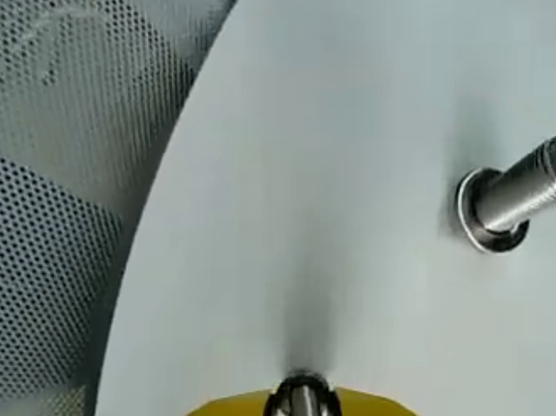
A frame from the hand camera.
Work out how far the spot at <546, 368> is from the camera's viewpoint. In mm, please. Digits only.
Answer:
118
I need to know if the spot at <518, 337> is closer than 60 mm to the camera.
Answer:
No.
how far away is the spot at <204, 123> from the camera in this shot
In mm, please. Digits only.
Answer:
166
Which object has the greater depth, the spot at <160, 91> or the spot at <171, 319>?
Answer:
spot at <160, 91>
Determine whether the spot at <248, 106> or the spot at <144, 408> is closer to the camera.
Answer:
spot at <144, 408>
